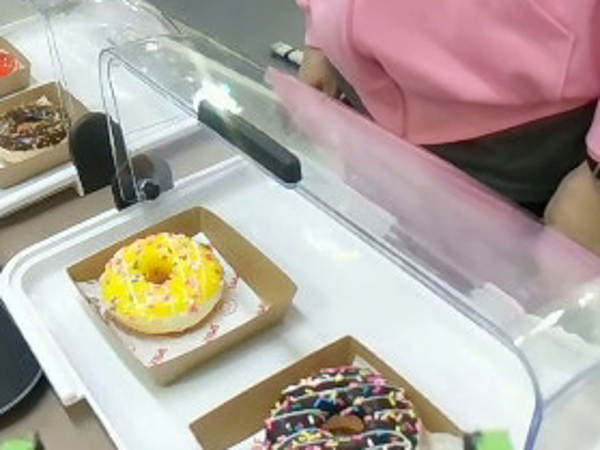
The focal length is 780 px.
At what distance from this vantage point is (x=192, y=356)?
529mm

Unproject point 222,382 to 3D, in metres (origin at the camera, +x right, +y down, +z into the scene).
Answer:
(-0.051, 0.107, 0.525)

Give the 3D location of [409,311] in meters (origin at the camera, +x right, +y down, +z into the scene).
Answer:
(0.080, 0.062, 0.562)

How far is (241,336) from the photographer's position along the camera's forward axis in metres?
0.55

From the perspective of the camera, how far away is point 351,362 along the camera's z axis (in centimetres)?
51.5

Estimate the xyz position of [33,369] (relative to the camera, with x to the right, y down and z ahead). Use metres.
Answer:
(-0.203, 0.112, 0.571)

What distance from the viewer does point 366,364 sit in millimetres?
509

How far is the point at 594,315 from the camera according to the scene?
34.5cm

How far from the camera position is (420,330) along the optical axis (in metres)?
0.55

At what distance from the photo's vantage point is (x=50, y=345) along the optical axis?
0.56 meters

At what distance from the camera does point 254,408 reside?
1.598 feet

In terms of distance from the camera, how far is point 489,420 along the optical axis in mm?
478
